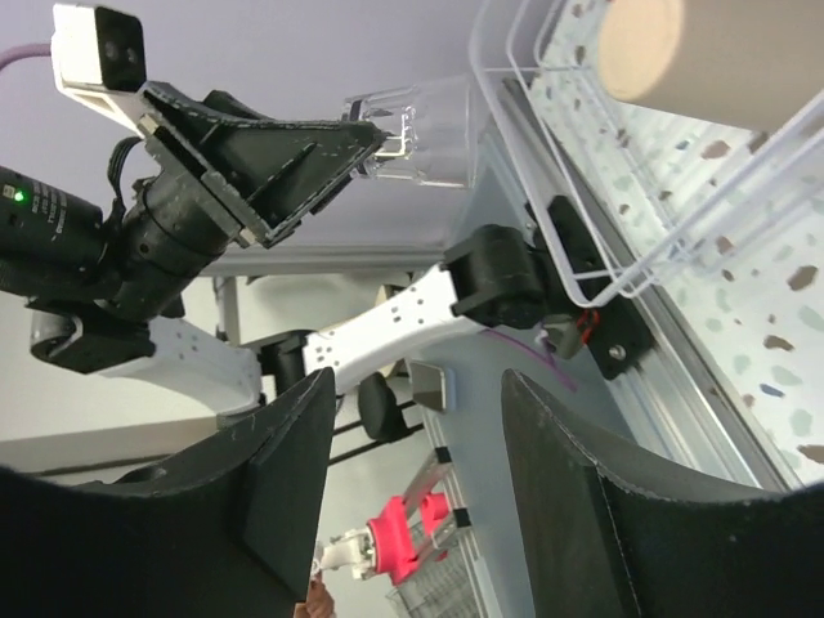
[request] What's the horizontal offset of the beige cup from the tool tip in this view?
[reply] Around 155 mm right.
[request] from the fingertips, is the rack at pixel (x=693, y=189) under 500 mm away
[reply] Yep.
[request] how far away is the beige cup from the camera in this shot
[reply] Estimated at 242 mm.
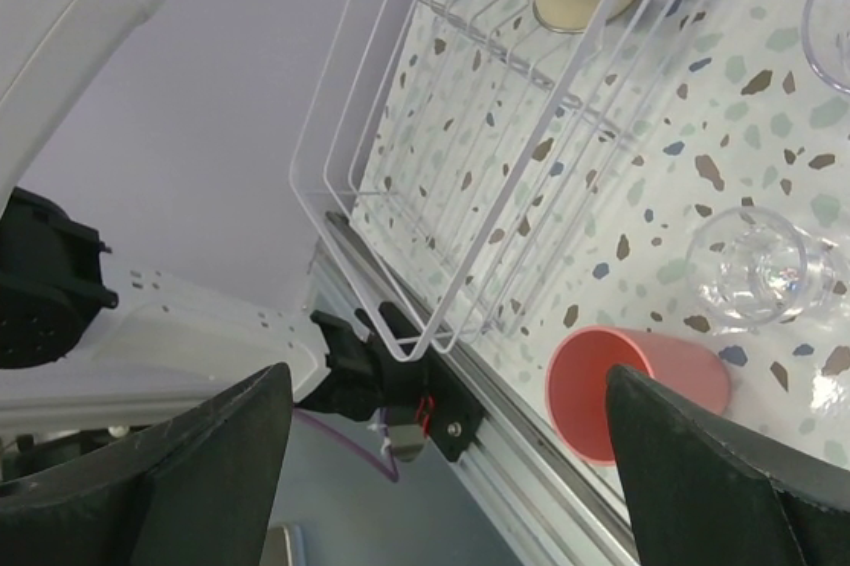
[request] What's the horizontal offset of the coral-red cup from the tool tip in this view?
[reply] Around 131 mm right.
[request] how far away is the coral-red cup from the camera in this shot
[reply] Estimated at 339 mm.
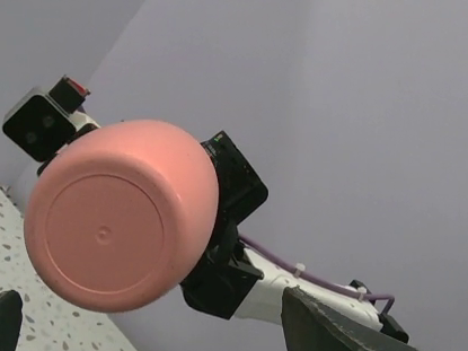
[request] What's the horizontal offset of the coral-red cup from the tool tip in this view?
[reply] Around 9 mm left.
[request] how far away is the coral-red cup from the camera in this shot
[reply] Estimated at 133 mm.
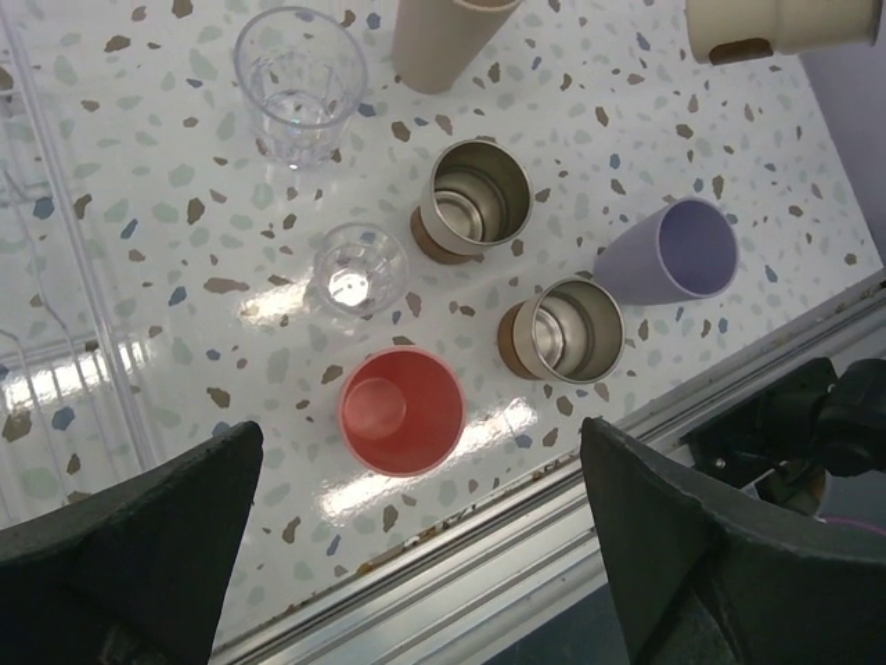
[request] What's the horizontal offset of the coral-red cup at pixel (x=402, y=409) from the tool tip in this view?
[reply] Around 30 mm left.
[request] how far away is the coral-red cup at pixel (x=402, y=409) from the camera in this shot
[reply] Estimated at 425 mm.
